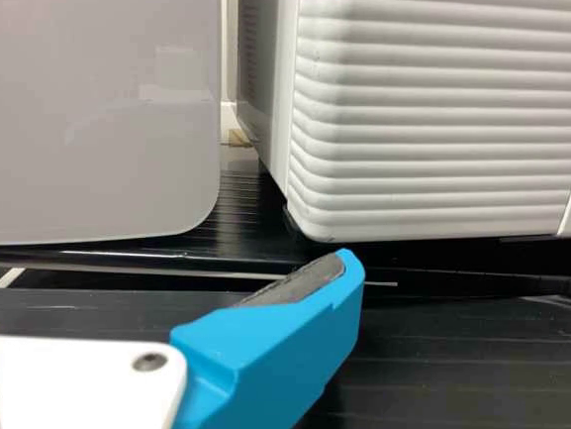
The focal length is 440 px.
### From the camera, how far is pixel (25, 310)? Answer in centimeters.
24.9 cm, roughly.

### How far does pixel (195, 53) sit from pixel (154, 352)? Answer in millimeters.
203 mm or so.

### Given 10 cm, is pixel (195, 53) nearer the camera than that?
no

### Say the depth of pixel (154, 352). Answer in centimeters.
8.0 cm, roughly.

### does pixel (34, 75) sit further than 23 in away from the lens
no

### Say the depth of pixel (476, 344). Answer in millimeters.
245 mm from the camera.

